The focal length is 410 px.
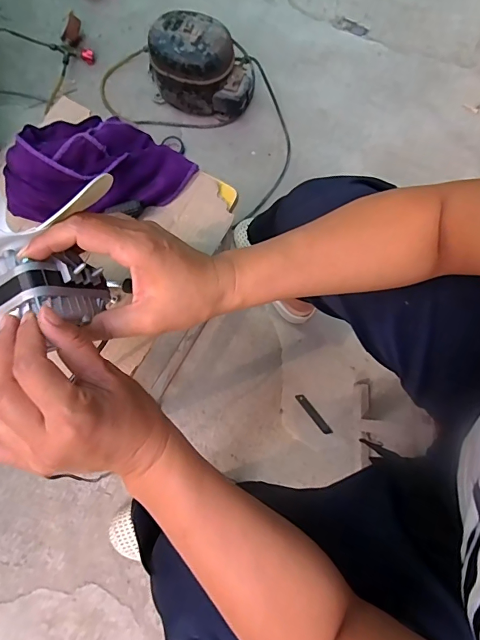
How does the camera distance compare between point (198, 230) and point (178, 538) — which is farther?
point (198, 230)

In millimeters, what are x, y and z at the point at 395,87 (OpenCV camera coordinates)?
(383, -574, 1000)

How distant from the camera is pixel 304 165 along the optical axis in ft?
3.093

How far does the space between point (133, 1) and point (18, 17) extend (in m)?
0.302

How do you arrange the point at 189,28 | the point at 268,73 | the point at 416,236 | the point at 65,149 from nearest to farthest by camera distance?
the point at 416,236
the point at 65,149
the point at 189,28
the point at 268,73

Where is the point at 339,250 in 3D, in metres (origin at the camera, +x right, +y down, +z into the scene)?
(0.080, -0.056, 0.329)

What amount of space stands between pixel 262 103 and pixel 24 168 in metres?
0.704

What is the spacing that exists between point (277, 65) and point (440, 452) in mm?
921

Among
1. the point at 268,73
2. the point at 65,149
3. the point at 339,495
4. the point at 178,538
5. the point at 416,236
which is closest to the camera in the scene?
the point at 178,538

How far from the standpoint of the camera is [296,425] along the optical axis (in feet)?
2.770

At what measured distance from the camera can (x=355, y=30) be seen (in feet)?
3.389

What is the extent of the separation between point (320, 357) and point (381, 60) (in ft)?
2.505

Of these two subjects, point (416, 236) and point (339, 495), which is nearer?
point (416, 236)

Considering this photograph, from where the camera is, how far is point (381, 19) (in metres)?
1.023

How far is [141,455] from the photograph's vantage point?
0.280 meters

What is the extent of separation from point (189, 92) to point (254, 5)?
0.364m

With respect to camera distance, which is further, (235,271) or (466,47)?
(466,47)

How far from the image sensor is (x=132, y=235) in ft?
0.901

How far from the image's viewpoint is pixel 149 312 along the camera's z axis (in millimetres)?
289

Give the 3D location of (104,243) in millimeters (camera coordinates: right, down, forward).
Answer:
(-91, -51, 267)

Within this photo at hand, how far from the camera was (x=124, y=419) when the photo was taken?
10.26 inches

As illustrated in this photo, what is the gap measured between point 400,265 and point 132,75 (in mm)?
936

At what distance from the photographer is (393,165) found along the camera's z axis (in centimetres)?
95.1
